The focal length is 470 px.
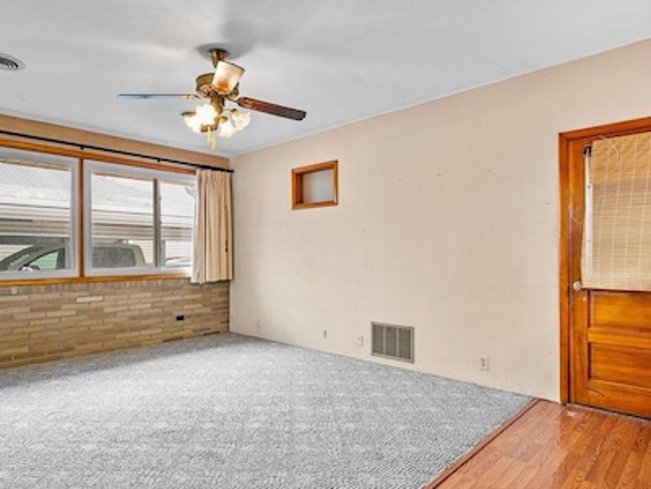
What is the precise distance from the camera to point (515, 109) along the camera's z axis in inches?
151

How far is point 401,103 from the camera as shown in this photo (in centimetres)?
443

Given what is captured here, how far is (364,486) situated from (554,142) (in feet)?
9.20

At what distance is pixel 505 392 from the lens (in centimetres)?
380

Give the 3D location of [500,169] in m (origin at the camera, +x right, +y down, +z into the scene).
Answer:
(1.39, -0.59, 3.90)

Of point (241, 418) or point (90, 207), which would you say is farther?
point (90, 207)

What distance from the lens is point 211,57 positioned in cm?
321

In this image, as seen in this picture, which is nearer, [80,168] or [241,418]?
[241,418]

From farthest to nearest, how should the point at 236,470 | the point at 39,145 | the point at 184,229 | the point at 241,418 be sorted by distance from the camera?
the point at 184,229 → the point at 39,145 → the point at 241,418 → the point at 236,470

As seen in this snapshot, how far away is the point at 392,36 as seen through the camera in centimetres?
313

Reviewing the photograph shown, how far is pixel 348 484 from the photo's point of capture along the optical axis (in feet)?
7.48

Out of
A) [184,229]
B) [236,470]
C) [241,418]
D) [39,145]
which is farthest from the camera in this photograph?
[184,229]

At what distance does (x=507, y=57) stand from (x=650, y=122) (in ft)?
3.32

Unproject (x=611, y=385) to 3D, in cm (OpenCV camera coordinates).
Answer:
(197, 99, 338)

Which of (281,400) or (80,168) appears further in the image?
(80,168)

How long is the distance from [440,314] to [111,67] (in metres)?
3.38

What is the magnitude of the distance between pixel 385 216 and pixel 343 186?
0.65 metres

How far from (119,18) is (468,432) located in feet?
10.9

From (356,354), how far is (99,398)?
2529 millimetres

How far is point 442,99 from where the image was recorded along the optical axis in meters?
4.27

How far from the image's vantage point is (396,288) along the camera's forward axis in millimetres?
4595

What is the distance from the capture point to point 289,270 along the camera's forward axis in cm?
564

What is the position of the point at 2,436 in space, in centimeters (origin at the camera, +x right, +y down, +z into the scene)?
(-200, 118, 273)
